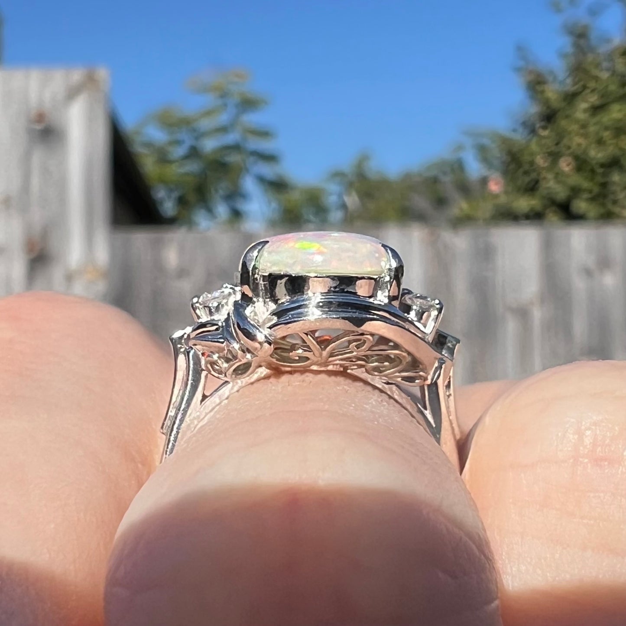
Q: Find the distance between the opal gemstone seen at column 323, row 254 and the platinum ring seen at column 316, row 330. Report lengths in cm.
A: 0.6 centimetres
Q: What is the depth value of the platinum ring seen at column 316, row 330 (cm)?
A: 7.7 centimetres
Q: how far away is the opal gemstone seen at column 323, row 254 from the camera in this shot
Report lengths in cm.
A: 7.9 centimetres
